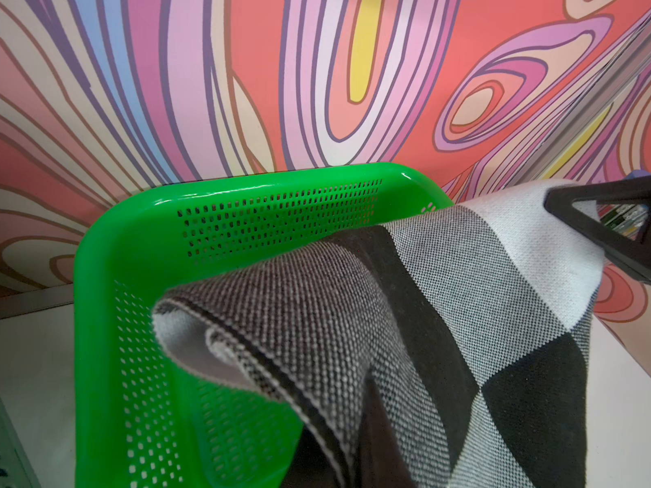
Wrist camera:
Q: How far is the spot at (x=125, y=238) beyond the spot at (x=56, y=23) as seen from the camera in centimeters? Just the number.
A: 5.1
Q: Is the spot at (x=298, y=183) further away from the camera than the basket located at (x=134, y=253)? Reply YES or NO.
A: YES
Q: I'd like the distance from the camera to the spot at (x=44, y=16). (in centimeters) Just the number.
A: 17.3
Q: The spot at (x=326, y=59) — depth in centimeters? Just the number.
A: 24.8
